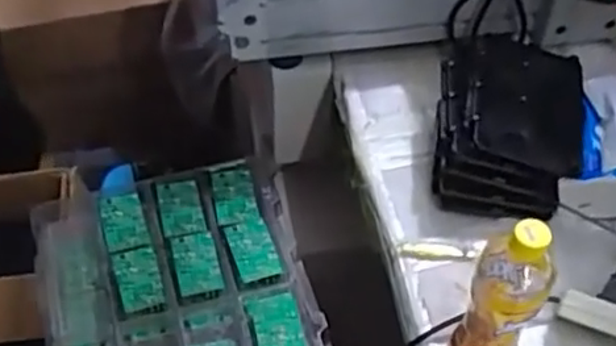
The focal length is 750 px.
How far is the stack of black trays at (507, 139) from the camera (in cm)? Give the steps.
Edge pixels: (505, 35), (505, 217)
Actual size ≈ 21.8 cm
Size in pixels = 217 − 35 = 182 px
Depth = focal length × actual size / size in pixels = 750 × 21.8 / 182 = 89.8 cm
